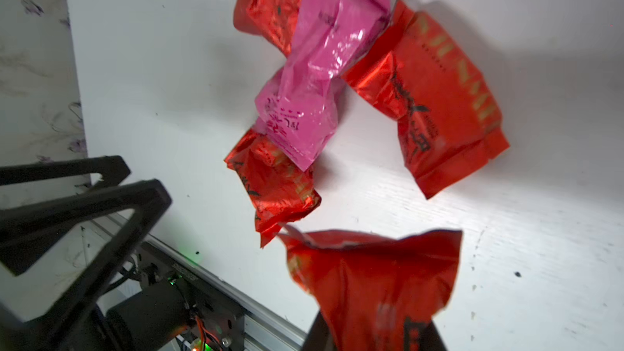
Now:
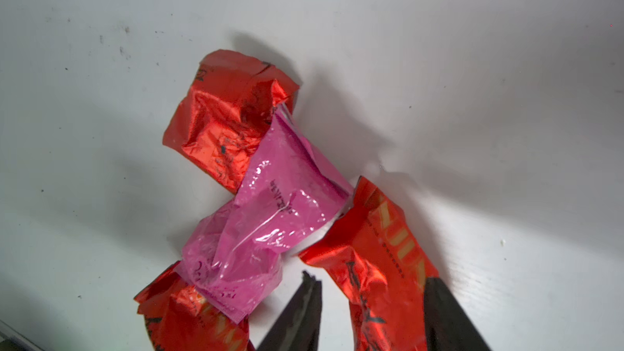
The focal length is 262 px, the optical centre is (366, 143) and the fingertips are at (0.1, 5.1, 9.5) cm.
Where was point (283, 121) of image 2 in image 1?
out of view
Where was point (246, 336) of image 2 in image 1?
[311, 183]
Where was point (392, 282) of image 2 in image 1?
[433, 76]
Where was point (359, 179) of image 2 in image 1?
[395, 2]
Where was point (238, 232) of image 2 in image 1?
[296, 66]
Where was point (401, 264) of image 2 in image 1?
[441, 60]
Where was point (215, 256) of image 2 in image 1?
[279, 90]
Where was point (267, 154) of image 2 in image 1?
out of view
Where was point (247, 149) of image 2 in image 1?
[297, 7]
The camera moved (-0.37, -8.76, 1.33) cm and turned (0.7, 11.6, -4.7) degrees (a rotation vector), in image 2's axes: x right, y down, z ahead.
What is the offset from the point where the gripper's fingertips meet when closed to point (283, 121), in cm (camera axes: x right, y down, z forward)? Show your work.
In image 1: out of view, so can't triangulate
Depth by eye: about 12.5 cm
Right of the camera = (x - centre x) * depth / focal length = (283 - 366) * 12.5 / 262 = -4.0 cm
Down from the camera = (y - centre y) * depth / focal length = (121 - 143) * 12.5 / 262 = -1.0 cm
Offset = (right, down, depth) - fingertips = (-4.0, -1.0, 12.5) - (0.1, 5.1, 9.5) = (-4.1, -6.1, 3.0) cm
Between the fingers? no
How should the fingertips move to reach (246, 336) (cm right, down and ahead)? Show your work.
In image 1: (311, 183)
Lens distortion: small
Without the rotation = (311, 183) rotated by (-0.7, -11.6, 4.7) degrees = (249, 182)
Parallax in y = 182 - 336 = -154 px
Pixels from centre = 182 - 143 = 39 px
Depth = (focal length * move down - pixels from centre * move ahead) / parallax = (262 * (-8.76) - 39 * 1.33) / (-154) = (-2295.12 - 51.87) / (-154) = -2346.99 / (-154) = 15.2 cm
Right of the camera: about -7.0 cm
Down from the camera: about 10.4 cm
Offset = (right, down, depth) - fingertips = (-7.0, 10.4, 15.2) - (0.1, 5.1, 9.5) = (-7.1, 5.3, 5.7) cm
Between the fingers? no
